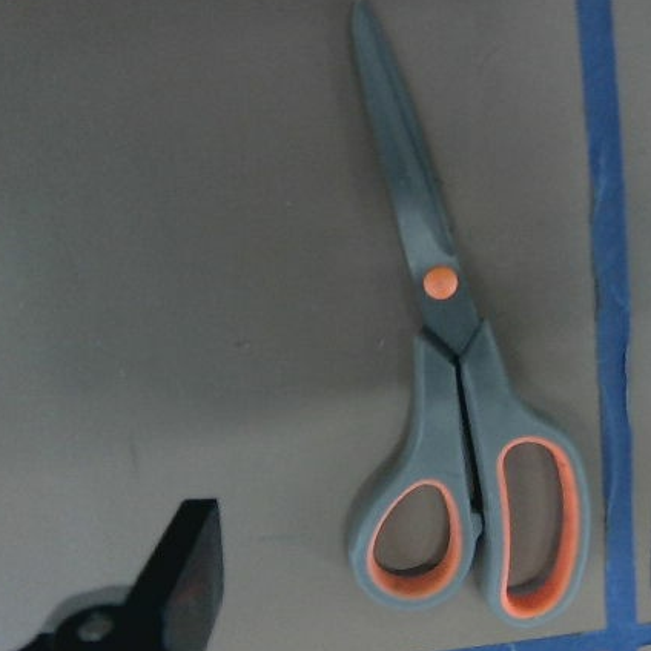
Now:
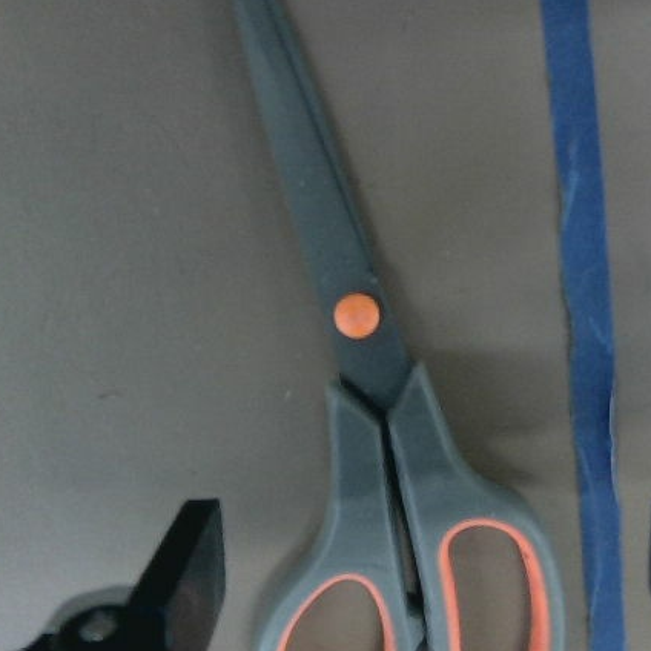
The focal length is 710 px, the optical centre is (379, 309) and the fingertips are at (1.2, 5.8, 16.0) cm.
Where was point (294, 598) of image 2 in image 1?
[384, 500]
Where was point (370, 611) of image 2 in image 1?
[441, 509]
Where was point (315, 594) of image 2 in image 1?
[400, 498]
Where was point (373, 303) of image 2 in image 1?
[453, 274]
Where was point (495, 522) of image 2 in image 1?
[539, 439]
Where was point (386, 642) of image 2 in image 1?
[453, 534]
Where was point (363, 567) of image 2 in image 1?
[438, 474]
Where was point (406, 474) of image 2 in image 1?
[474, 403]
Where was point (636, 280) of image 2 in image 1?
[650, 255]
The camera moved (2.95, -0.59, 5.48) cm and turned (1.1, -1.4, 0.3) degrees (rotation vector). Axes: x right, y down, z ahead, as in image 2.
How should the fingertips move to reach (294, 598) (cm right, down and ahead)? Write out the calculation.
Same point in image 1: (384, 500)
Lens distortion: small
Without the rotation = (384, 500) rotated by (-1.1, 1.4, -0.3) degrees = (402, 515)
Parallax in x = 402 − 294 = 108 px
Pixels from centre = 402 − 379 = 23 px
Depth = (focal length × move right − pixels from centre × move ahead) / parallax = (710 × 2.95 − 23 × 5.48) / 108 = (2094.5 − 126.04) / 108 = 1968.46 / 108 = 18.2 cm
Right of the camera = (x − centre x) × depth / focal length = (294 − 379) × 18.2 / 710 = -2.2 cm
Down from the camera = (y − centre y) × depth / focal length = (598 − 309) × 18.2 / 710 = 7.4 cm
Offset = (right, down, depth) − fingertips = (-2.2, 7.4, 18.2) − (1.2, 5.8, 16.0) = (-3.4, 1.6, 2.2) cm
Between the fingers? no
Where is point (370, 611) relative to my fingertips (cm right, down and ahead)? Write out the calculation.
Same point in image 1: (441, 509)
Lens distortion: small
Without the rotation = (441, 509) rotated by (-1.1, 1.4, -0.3) degrees = (460, 524)
Parallax in x = 460 − 370 = 90 px
Pixels from centre = 460 − 379 = 81 px
Depth = (focal length × move right − pixels from centre × move ahead) / parallax = (710 × 2.95 − 81 × 5.48) / 90 = (2094.5 − 443.88) / 90 = 1650.62 / 90 = 18.3 cm
Right of the camera = (x − centre x) × depth / focal length = (370 − 379) × 18.3 / 710 = -0.2 cm
Down from the camera = (y − centre y) × depth / focal length = (611 − 309) × 18.3 / 710 = 7.8 cm
Offset = (right, down, depth) − fingertips = (-0.2, 7.8, 18.3) − (1.2, 5.8, 16.0) = (-1.4, 2.0, 2.3) cm
Between the fingers? no
